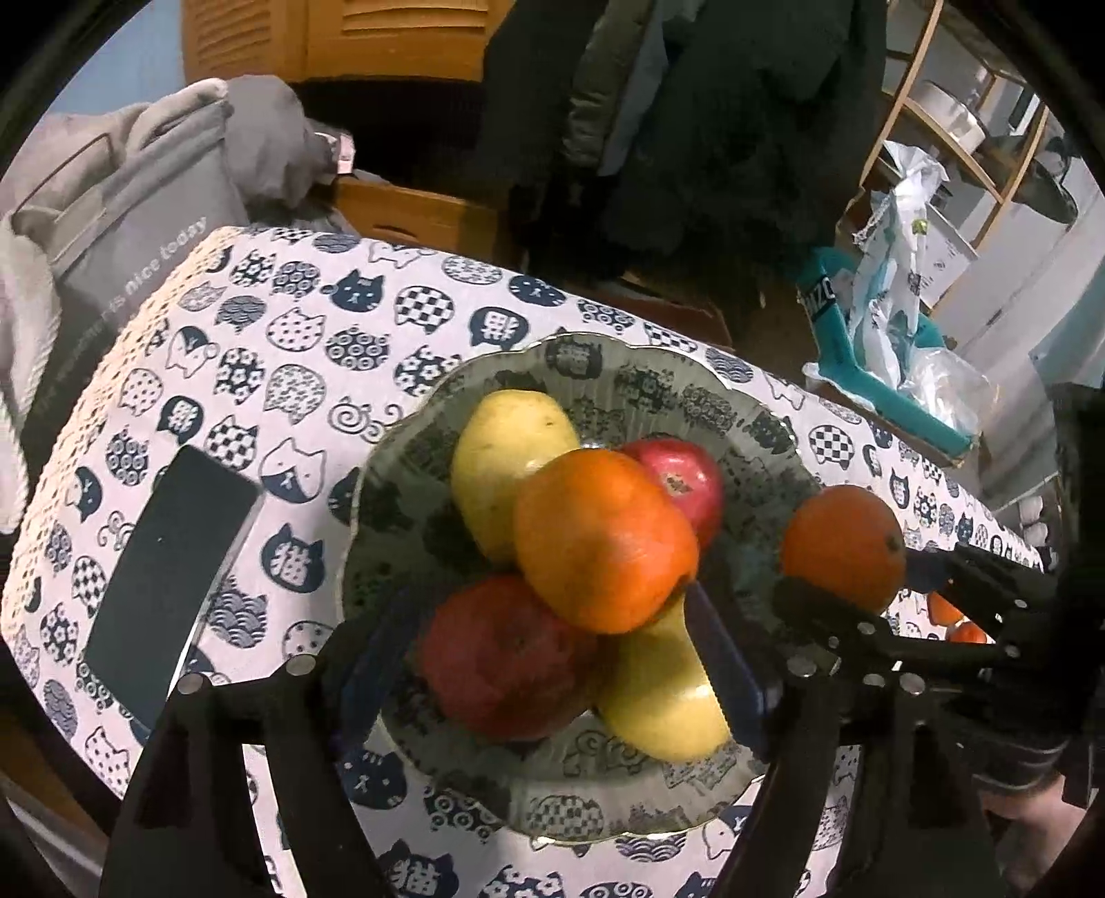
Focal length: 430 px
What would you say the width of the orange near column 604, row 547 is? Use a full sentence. To grasp the orange near column 604, row 547, the gripper must open about 5.1 cm.
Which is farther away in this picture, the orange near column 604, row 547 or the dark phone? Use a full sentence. Between the orange near column 604, row 547 and the dark phone, the greater distance from the camera belongs to the dark phone.
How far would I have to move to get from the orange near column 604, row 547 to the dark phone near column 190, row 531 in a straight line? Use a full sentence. The straight-line distance between the orange near column 604, row 547 and the dark phone near column 190, row 531 is 22.1 cm.
